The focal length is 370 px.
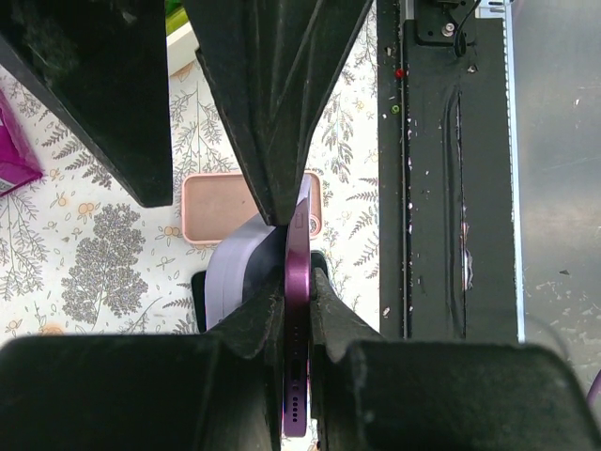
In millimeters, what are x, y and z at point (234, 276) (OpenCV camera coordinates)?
(-20, 14, 109)

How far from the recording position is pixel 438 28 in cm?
42.4

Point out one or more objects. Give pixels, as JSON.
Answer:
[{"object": "purple phone", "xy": [298, 225]}]

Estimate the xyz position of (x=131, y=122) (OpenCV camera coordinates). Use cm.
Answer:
(-5.7, -3.6, 12.2)

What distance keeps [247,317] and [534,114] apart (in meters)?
0.469

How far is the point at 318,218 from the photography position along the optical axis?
40.4 centimetres

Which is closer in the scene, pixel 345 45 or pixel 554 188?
pixel 345 45

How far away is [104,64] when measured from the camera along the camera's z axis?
11.0cm

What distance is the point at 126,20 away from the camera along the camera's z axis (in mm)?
114

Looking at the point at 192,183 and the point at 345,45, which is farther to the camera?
the point at 192,183

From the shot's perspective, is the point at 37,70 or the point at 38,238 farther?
the point at 38,238

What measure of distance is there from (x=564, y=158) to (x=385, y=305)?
0.274m

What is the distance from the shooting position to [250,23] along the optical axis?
0.067 meters

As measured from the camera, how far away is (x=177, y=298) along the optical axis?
39.0 centimetres

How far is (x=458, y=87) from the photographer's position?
1.394 ft

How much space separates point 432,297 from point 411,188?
0.123 m

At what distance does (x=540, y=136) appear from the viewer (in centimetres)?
42.4

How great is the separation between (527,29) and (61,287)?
2.005ft
